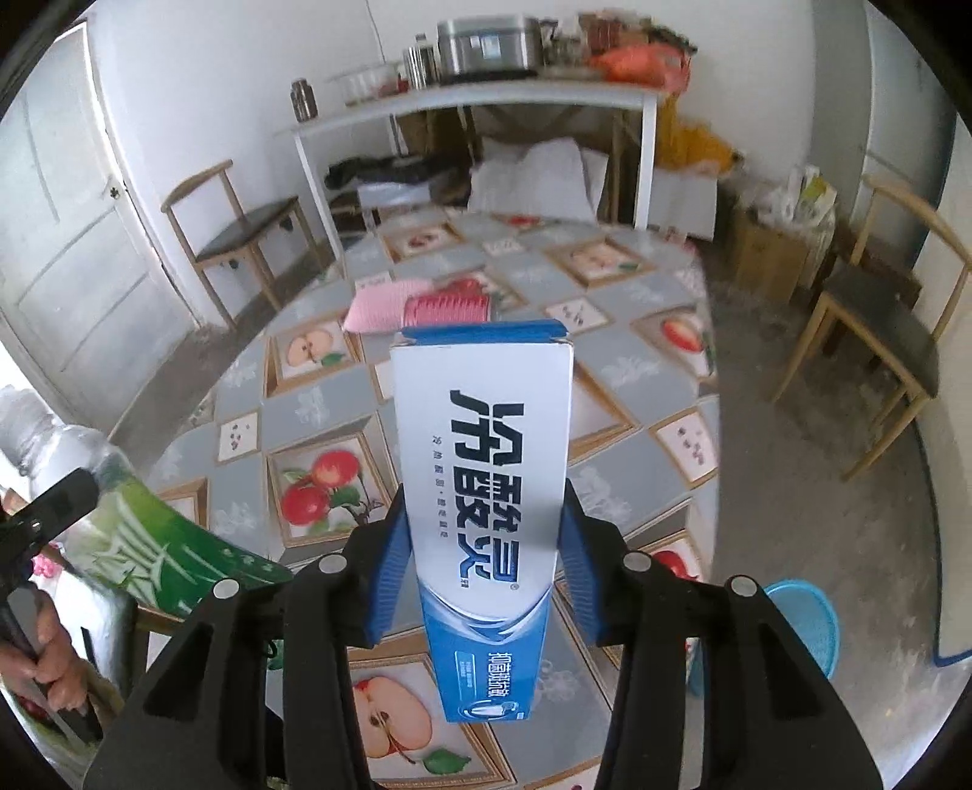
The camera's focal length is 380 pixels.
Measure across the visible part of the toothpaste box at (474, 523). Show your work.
Real size ≈ 4.3 cm
Edge pixels: (410, 528), (559, 517)
Size in pixels = √((559 − 410)² + (528 − 517)²) = 149 px
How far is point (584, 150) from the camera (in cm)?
119.4
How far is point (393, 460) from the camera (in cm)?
32.3
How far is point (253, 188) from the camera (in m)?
1.282
